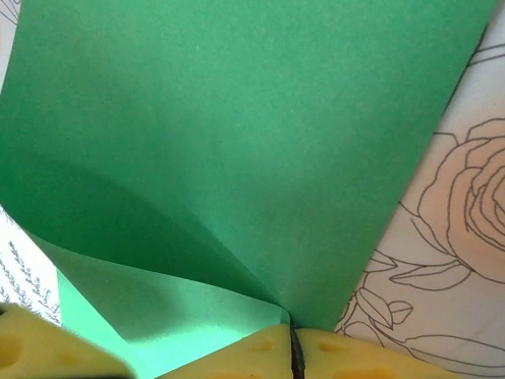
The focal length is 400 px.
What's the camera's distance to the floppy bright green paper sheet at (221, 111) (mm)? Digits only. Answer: 77
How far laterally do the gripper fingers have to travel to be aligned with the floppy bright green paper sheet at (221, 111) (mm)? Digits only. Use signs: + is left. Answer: 15
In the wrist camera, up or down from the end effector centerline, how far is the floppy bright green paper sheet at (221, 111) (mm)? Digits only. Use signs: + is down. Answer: -53
